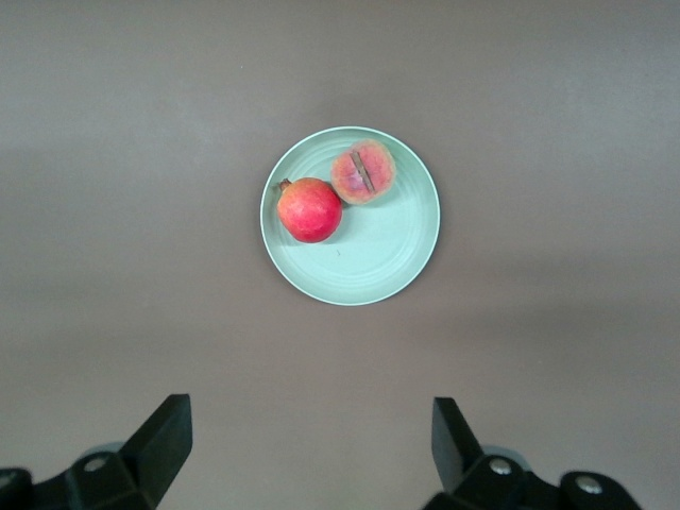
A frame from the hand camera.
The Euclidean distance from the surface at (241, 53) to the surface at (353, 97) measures 151 mm.
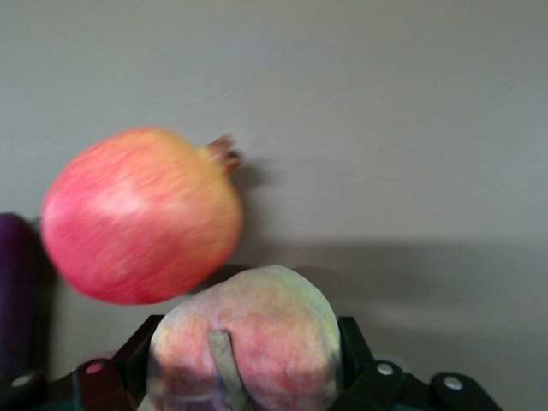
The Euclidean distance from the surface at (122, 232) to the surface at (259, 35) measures 133 mm.
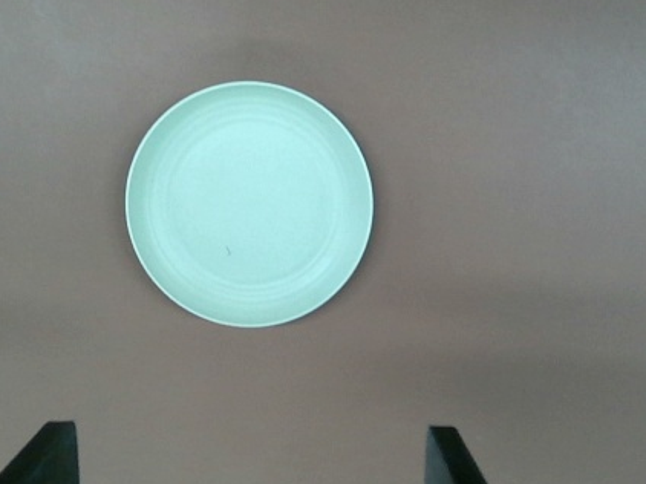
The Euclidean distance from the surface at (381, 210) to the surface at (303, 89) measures 136 mm.
